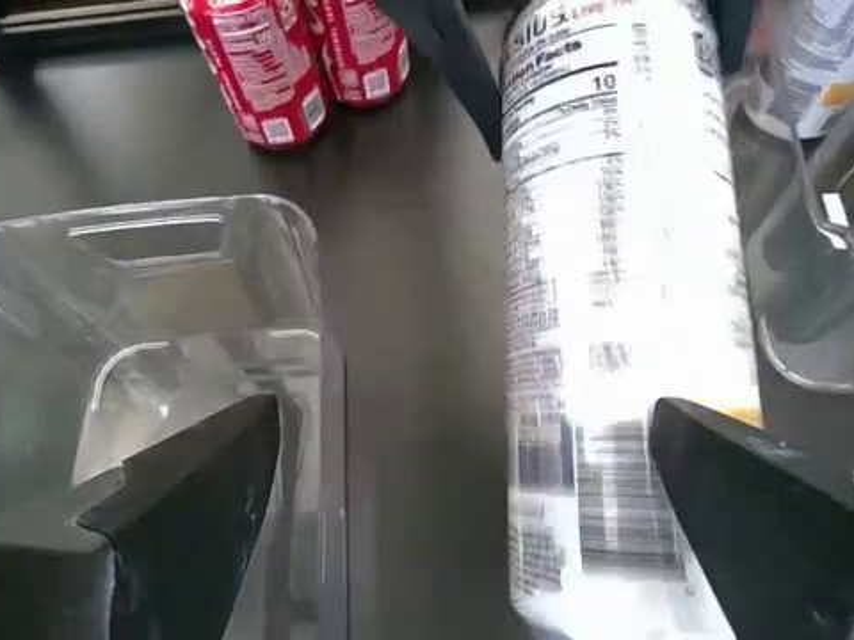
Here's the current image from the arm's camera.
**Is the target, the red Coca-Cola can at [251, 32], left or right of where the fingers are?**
left

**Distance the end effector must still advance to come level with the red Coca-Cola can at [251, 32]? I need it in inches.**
10.3 inches

